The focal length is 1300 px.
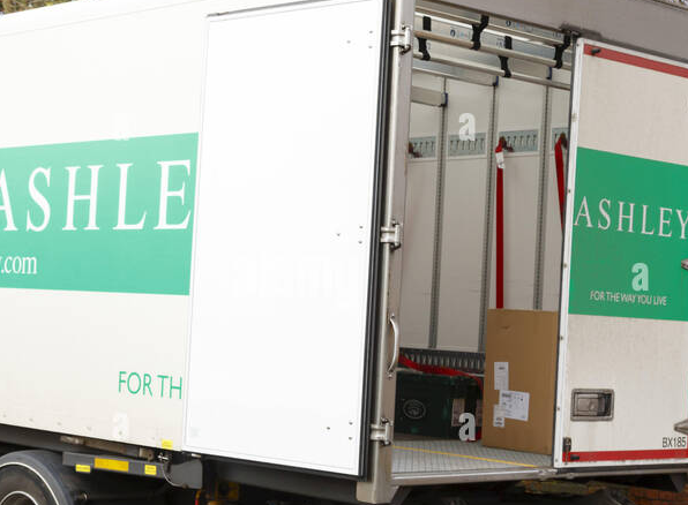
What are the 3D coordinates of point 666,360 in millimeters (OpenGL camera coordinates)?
(1730, -582, -7035)

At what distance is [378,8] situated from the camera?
18.5 ft

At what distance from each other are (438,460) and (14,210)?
9.40 ft

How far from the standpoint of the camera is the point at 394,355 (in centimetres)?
551

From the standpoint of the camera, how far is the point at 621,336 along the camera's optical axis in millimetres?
6798

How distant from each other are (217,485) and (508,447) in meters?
1.55

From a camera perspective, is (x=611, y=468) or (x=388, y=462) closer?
(x=388, y=462)

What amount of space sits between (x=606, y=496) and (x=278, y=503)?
184 cm

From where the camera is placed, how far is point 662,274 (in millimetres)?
7051

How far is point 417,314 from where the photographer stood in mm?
8679

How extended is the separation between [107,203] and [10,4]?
7175 mm

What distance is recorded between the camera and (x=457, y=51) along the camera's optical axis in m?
7.63

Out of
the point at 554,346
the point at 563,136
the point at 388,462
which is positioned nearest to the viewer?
the point at 388,462

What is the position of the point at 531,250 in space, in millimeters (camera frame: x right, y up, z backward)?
(1158, 7, -8119)

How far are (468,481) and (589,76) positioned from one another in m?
2.14

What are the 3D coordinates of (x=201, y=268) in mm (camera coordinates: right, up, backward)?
(-686, -76, -6251)

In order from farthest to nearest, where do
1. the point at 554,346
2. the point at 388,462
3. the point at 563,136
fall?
1. the point at 563,136
2. the point at 554,346
3. the point at 388,462

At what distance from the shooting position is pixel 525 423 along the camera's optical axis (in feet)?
22.1

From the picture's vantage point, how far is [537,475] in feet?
20.7

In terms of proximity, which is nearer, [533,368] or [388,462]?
[388,462]

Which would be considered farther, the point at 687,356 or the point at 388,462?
the point at 687,356

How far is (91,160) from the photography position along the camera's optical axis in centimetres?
699

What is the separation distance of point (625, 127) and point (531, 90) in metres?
1.25
